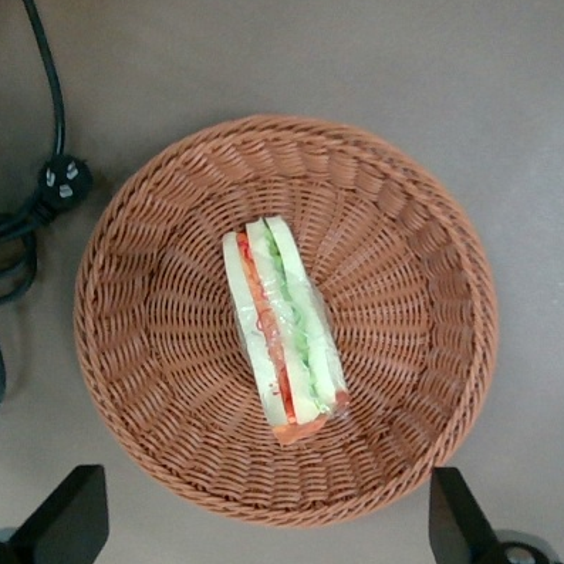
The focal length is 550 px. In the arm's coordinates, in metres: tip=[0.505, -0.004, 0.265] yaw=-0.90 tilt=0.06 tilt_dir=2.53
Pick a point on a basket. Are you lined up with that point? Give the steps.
Basket: pixel (175, 334)
Spot straight below the gripper: (309, 332)
Offset right in the image ~ -0.109 m
Offset up in the image ~ -0.023 m
Image right, in the arm's axes = (cos(yaw), sin(yaw)) = (cos(-0.90), sin(-0.90)) = (0.622, -0.783)
Image up, in the arm's axes = (-sin(yaw), cos(yaw)) = (0.783, 0.622)
Move = offset right * image right + offset up * image up = -0.109 * (0.622, -0.783) + (-0.023) * (0.783, 0.622) = (-0.086, 0.071) m
Target = tip + move = (0.505, -0.004) + (-0.086, 0.071) = (0.419, 0.067) m
Length of the move = sqrt((-0.086)**2 + 0.071**2) = 0.112 m
Lined up (within 0.02 m)? 0.112 >= 0.02, so no
